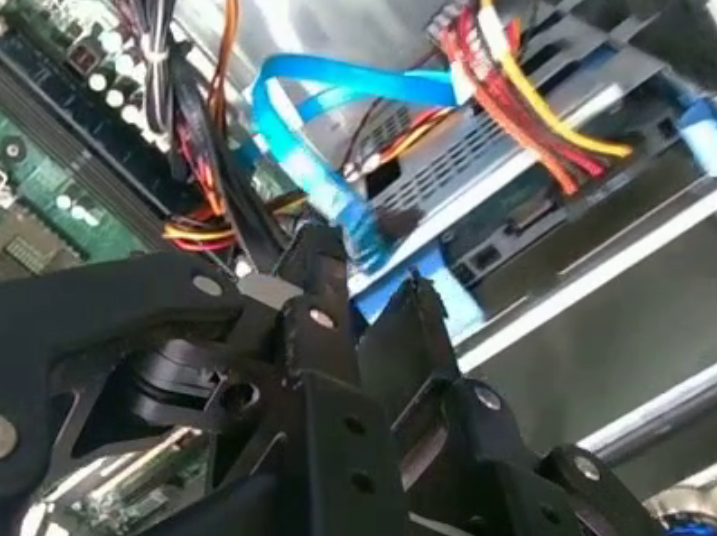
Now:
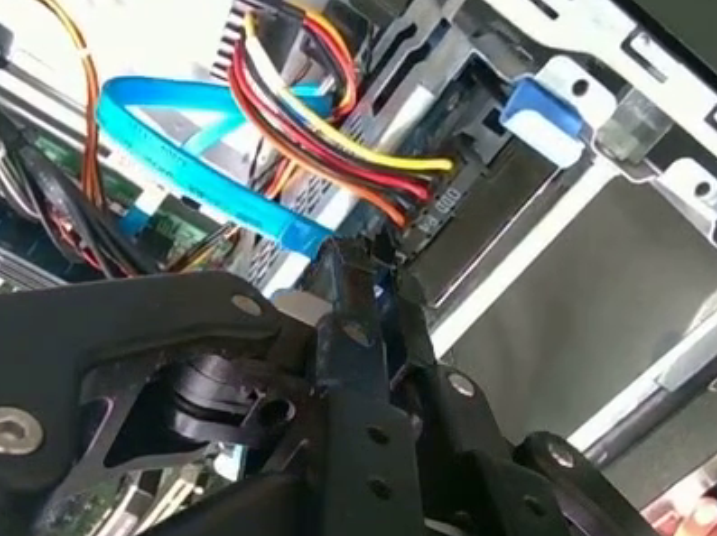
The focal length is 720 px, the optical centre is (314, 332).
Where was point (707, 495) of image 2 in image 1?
hidden
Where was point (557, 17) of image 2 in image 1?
out of view
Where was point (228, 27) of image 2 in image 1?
out of view
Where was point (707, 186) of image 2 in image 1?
out of view
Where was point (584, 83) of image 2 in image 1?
out of view
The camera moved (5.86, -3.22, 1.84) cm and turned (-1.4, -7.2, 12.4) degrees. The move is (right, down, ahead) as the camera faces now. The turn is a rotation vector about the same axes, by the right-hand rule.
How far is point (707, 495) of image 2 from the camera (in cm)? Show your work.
In image 1: hidden, so can't triangulate
Estimated depth: about 39.2 cm
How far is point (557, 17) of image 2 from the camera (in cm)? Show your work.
In image 1: out of view, so can't triangulate
Estimated depth: about 11.9 cm
